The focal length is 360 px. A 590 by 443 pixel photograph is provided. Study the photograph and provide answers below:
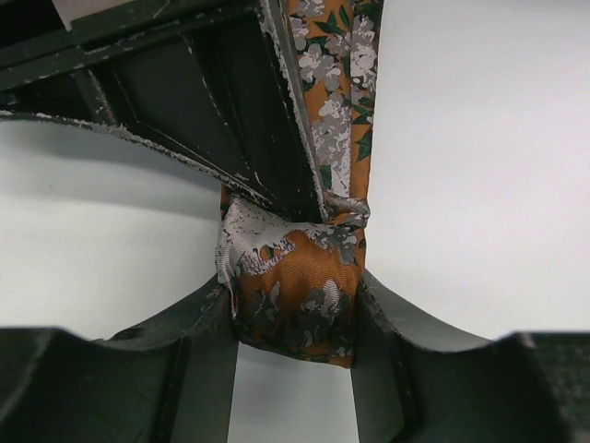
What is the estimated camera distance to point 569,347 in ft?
0.106

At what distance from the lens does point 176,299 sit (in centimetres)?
14.9

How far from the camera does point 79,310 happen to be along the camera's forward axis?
147 millimetres

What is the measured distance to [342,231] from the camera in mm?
121

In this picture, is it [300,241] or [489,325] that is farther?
[489,325]

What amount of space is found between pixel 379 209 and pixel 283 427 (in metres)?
0.101

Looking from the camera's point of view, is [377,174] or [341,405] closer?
[341,405]

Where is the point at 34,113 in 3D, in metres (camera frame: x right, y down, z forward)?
(-0.073, -0.031, 0.098)

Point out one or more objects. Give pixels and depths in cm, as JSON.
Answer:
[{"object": "small roll", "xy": [295, 295], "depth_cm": 11.1}]

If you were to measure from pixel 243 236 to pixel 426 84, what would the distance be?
126 mm

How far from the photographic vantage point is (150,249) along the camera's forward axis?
152 millimetres

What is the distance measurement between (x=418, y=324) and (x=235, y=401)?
0.309 ft

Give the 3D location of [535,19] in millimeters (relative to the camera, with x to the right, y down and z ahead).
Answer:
(129, -110, 190)

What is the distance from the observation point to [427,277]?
0.519 feet

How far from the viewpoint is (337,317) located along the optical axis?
4.37 inches

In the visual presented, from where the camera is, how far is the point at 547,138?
0.174 metres

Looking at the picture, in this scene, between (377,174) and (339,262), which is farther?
(377,174)

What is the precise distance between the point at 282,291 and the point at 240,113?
5.6 cm
